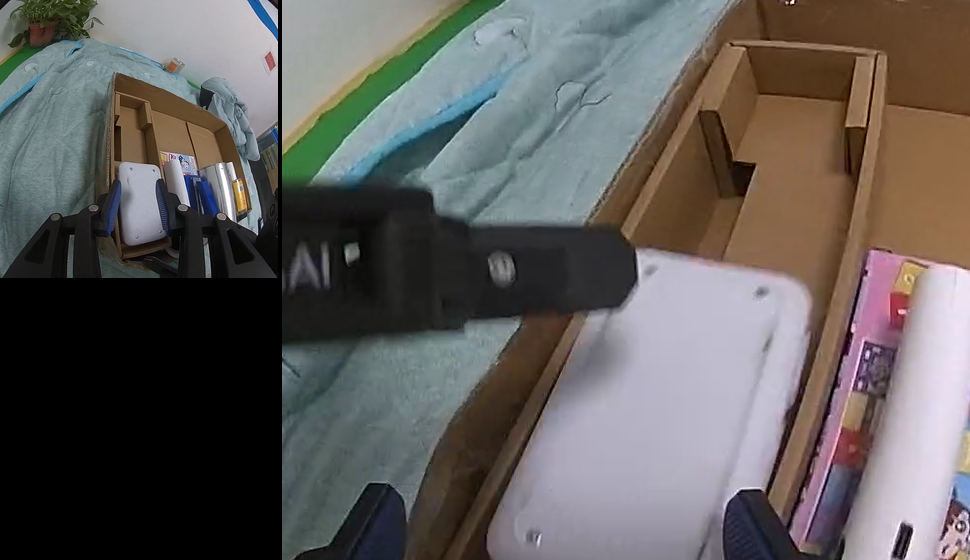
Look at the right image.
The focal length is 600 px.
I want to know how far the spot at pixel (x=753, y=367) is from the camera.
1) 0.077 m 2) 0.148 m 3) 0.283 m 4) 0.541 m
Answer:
2
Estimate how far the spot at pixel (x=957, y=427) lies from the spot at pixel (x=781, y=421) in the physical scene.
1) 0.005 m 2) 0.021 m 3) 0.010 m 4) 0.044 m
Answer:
4
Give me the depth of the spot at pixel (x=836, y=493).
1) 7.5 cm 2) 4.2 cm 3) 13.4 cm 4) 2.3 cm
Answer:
3
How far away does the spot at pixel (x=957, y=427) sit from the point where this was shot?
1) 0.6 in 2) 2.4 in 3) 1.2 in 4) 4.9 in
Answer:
4
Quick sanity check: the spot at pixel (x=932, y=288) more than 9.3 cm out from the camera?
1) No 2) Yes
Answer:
2
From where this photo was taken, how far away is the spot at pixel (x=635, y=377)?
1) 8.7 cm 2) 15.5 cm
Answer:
2
